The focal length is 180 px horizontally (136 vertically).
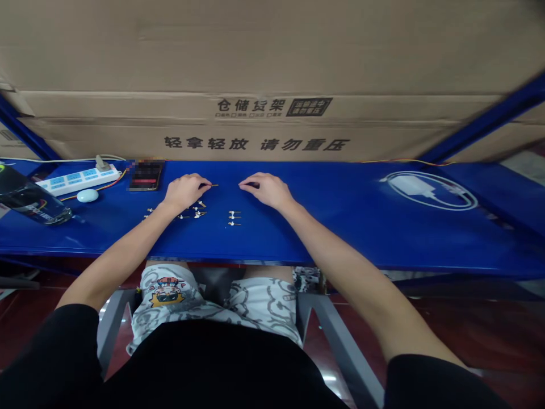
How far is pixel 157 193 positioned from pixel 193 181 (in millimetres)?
132

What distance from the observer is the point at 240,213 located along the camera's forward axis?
0.415 m

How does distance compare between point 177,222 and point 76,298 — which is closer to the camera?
point 76,298

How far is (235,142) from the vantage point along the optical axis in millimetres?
493

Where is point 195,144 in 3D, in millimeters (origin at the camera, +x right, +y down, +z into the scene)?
(-201, -224, 465)

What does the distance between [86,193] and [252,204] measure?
410mm

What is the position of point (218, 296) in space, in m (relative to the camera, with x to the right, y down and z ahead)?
(-0.163, 0.394, 0.562)

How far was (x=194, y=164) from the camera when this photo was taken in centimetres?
52.0

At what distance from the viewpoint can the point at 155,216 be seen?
11.47 inches

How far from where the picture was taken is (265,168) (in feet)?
2.013

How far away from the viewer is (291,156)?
1.983ft

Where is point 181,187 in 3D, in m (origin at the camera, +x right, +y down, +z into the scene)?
(-0.179, -0.048, 0.338)

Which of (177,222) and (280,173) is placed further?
(280,173)

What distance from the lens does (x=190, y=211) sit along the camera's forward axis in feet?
1.225

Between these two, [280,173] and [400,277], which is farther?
[400,277]

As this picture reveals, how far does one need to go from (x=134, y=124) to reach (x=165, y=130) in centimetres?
7.6

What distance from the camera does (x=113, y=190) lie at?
1.183ft

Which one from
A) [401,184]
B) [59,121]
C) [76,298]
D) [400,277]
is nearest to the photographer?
[76,298]

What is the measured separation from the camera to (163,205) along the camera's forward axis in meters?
0.314

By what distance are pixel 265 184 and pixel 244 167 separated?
0.193 metres

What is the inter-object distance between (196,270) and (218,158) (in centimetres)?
51.7

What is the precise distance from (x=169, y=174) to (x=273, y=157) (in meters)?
0.320

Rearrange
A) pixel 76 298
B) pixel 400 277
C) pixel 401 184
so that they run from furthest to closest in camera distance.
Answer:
1. pixel 400 277
2. pixel 401 184
3. pixel 76 298
